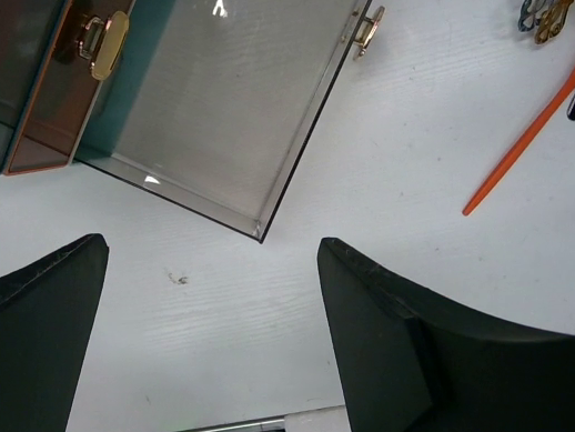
1. Fingertips to the orange chopstick: how far?
approx. 299 millimeters
